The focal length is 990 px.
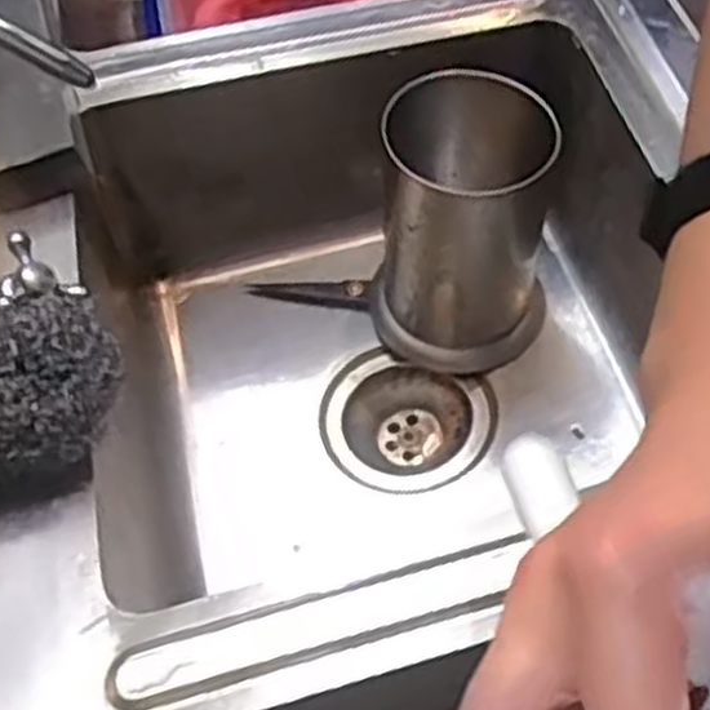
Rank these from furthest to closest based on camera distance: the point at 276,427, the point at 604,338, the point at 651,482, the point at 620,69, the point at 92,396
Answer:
1. the point at 276,427
2. the point at 604,338
3. the point at 620,69
4. the point at 92,396
5. the point at 651,482

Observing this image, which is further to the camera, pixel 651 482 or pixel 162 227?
pixel 162 227

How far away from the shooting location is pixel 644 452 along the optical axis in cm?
25.1

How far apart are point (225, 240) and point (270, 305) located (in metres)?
0.056

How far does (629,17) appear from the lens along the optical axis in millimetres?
595

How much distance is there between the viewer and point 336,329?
692mm

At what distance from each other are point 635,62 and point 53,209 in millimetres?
342

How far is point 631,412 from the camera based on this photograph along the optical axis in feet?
1.990

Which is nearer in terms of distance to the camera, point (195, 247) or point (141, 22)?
point (195, 247)

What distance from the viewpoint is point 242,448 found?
0.868 m

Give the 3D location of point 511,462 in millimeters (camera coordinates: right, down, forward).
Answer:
(98, 67, 604)

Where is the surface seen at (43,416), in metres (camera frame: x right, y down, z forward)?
(-0.124, 0.025, 0.421)

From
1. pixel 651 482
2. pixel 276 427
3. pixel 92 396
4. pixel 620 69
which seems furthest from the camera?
pixel 276 427

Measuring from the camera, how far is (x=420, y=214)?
1.797ft

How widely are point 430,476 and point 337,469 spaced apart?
6.0 cm

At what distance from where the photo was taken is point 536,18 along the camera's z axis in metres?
0.606

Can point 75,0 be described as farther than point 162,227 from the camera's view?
Yes

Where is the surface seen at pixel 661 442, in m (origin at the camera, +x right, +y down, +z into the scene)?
(0.078, 0.022, 0.244)

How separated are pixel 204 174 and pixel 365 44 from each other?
136 mm

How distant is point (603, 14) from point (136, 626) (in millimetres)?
446

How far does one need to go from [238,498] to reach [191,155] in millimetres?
330

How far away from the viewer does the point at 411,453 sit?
0.650 meters

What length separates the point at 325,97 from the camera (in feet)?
2.041
